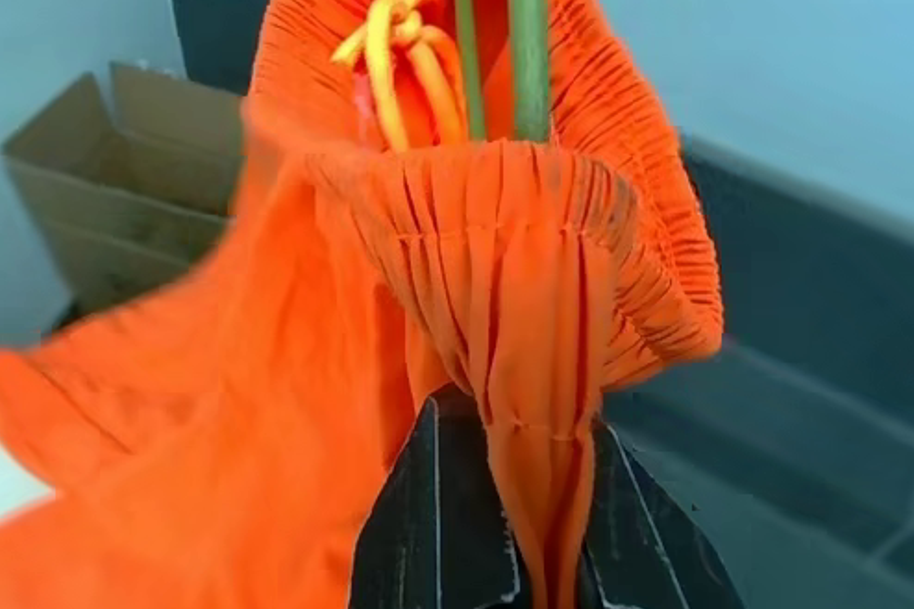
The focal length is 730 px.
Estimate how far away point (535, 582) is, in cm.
6.6
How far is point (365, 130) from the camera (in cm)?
13.0
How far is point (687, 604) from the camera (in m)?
0.062
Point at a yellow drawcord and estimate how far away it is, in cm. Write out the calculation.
Pixel: (395, 30)
Endpoints: (343, 64), (455, 47)
Size in the image = √((455 - 343)² + (64 - 47)²) = 113 px
Physical size ≈ 2.0 cm
Depth = focal length · physical size / size in the image = 730 · 2.0 / 113 = 12.9 cm
